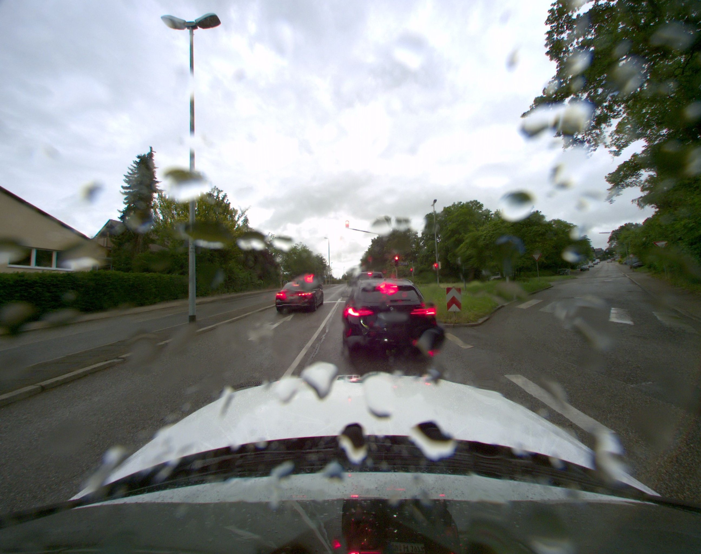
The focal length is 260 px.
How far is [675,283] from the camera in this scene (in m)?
16.1

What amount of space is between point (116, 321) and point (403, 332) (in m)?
13.7

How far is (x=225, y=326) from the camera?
8.94m

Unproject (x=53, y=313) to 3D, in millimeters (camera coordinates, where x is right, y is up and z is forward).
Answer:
(-14250, -1751, 12365)

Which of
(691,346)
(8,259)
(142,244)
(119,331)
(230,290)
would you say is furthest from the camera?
(230,290)

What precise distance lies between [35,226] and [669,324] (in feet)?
111

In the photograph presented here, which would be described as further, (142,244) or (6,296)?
(142,244)

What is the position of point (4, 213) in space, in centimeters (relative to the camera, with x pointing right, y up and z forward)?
(-2346, 405, 1752)

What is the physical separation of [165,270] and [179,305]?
20.3 feet

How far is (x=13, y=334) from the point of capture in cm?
952

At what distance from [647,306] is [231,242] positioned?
30.6 m

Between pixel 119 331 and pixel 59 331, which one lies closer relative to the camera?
pixel 119 331

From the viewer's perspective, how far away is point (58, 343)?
24.1 feet

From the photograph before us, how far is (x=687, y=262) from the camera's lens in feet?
45.1

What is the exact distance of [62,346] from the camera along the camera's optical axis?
6875mm

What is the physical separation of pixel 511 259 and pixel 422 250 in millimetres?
29823

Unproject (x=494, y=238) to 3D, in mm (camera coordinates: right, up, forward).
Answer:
(9593, 2486, 18040)

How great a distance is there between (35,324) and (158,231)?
18.5 m

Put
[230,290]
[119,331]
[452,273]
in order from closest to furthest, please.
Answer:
[119,331], [230,290], [452,273]

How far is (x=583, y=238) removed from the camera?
54053mm

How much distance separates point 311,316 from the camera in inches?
453

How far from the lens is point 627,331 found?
6.36 m

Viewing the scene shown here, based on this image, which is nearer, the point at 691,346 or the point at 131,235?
the point at 691,346
